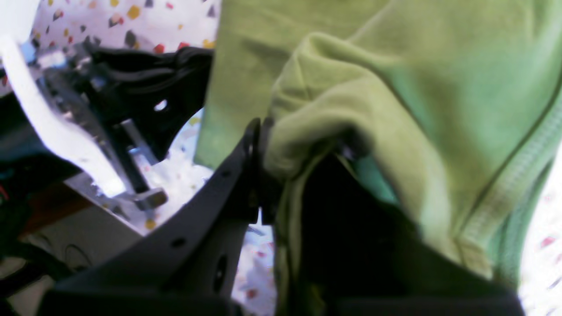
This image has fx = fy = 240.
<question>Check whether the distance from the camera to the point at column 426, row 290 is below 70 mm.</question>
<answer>Yes.</answer>
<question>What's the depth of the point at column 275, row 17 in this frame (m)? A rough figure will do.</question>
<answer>0.14 m.</answer>
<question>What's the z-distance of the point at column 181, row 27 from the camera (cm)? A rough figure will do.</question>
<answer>20 cm.</answer>
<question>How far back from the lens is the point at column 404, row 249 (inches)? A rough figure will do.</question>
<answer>2 in.</answer>
